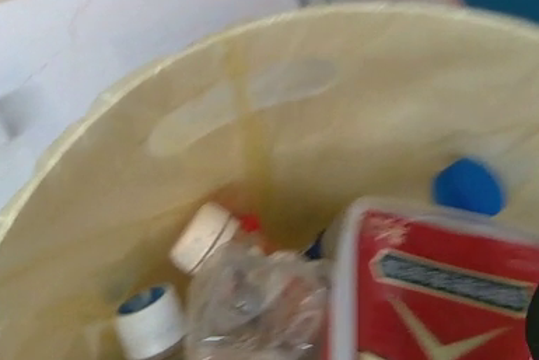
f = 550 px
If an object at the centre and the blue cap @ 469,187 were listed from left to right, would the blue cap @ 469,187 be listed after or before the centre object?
After
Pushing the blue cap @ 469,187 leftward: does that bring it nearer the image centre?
Yes
